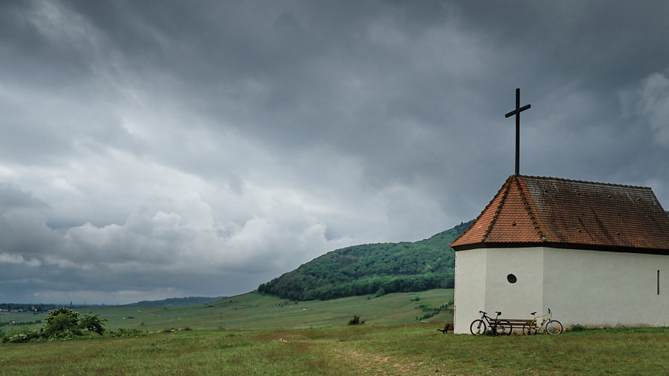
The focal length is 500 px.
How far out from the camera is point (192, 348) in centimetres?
2231

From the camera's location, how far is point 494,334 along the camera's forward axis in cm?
2258

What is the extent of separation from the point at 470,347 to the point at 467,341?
223cm

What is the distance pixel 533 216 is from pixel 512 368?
13.9 meters

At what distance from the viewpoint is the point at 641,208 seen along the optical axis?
2833 cm

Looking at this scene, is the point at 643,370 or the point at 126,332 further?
the point at 126,332

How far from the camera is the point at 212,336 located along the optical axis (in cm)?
2959

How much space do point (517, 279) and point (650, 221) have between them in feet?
33.5

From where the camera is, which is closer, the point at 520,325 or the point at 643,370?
the point at 643,370

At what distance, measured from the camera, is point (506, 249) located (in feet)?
81.5

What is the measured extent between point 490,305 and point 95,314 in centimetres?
3104

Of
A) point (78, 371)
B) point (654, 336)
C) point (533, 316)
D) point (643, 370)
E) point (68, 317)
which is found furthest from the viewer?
point (68, 317)

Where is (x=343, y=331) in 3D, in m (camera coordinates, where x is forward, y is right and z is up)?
(30.46, 0.72, -9.07)

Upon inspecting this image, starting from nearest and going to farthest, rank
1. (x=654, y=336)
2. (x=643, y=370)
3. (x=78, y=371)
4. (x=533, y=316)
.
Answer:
(x=643, y=370) < (x=78, y=371) < (x=654, y=336) < (x=533, y=316)

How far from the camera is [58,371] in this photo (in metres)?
15.6

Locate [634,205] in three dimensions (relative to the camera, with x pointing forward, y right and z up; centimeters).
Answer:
(2837, 1829, -114)

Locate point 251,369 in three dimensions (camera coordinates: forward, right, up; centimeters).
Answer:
(1386, -225, -513)

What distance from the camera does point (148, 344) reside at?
25430 millimetres

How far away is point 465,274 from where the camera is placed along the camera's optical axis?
26281 mm

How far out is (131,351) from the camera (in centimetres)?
2200

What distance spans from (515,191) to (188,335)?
70.9 feet

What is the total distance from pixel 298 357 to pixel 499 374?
282 inches

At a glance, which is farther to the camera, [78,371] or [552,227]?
[552,227]
